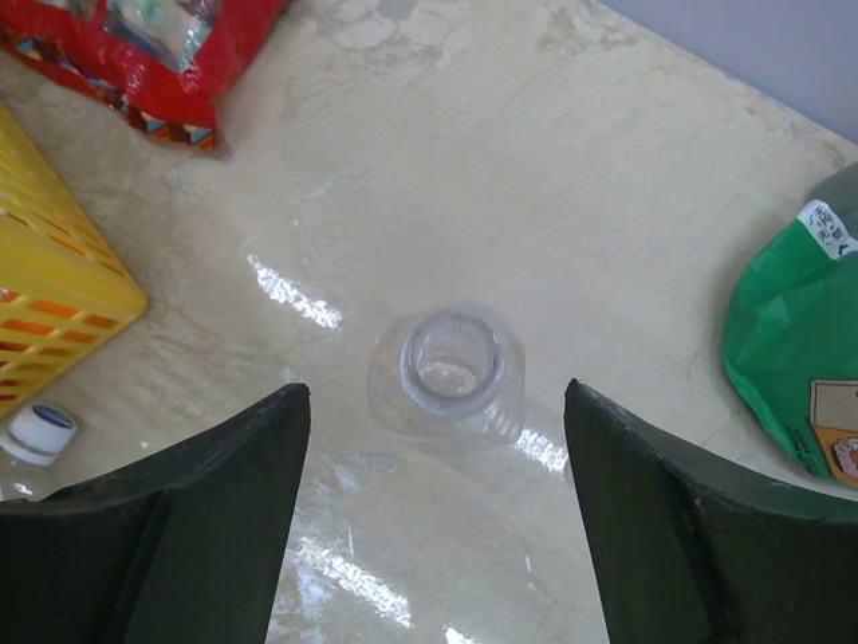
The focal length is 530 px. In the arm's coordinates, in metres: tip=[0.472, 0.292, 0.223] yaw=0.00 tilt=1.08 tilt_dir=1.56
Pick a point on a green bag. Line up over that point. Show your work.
Green bag: pixel (799, 342)
Spot straight below the gripper: (429, 418)
Error right in the image ≈ 0.208 m
Error up in the image ≈ 0.040 m
Image right, in the arm's axes = (cos(yaw), sin(yaw)) = (cos(0.00), sin(0.00)) = (1.000, 0.000)
Image up, in the arm's axes = (-sin(yaw), cos(yaw)) = (0.000, 1.000)
Move = error right × image right + error up × image up = 0.208 × (1.000, 0.000) + 0.040 × (0.000, 1.000) = (0.208, 0.040) m
Goal = tip + move = (0.472, 0.292) + (0.208, 0.040) = (0.680, 0.332) m
Length of the move = √(0.208² + 0.040²) = 0.212 m
Lined up before moving (within 0.02 m)? 0.212 ≥ 0.02, so no
